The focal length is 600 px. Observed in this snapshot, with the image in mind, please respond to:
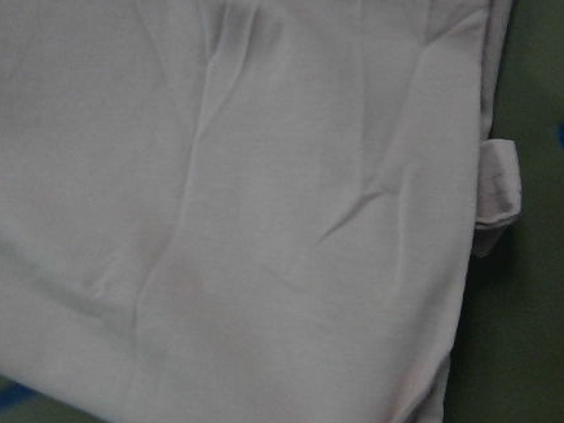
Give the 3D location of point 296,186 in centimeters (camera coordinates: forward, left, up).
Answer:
(22.5, -0.6, 0.9)

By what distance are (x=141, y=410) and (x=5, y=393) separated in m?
0.087

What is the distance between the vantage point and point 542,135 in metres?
0.219

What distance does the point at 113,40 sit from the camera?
246 mm

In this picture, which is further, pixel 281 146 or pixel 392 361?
pixel 281 146

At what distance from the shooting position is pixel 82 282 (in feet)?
0.834

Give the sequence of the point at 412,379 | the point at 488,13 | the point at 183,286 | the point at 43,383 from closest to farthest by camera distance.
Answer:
the point at 412,379
the point at 488,13
the point at 183,286
the point at 43,383

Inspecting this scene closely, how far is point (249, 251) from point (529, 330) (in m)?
0.117

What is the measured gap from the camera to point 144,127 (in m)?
0.250

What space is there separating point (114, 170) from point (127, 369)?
0.082m

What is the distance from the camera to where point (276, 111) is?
9.13 inches

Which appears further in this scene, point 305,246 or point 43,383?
point 43,383

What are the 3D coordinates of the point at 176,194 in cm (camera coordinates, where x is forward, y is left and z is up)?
(24.7, 4.3, 0.7)

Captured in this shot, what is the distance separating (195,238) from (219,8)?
0.297 feet

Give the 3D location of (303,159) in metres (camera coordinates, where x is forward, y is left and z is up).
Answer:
(0.226, -0.008, 0.020)

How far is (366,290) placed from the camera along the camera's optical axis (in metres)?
0.204

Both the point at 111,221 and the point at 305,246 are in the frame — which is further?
the point at 111,221

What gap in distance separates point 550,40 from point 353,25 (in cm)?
7.3

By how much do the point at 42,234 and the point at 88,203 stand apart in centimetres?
2.4

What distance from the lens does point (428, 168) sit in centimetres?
20.7

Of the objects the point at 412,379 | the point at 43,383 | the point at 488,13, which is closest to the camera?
the point at 412,379

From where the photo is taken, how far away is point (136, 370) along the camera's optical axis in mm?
247

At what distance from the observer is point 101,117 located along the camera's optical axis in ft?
0.831
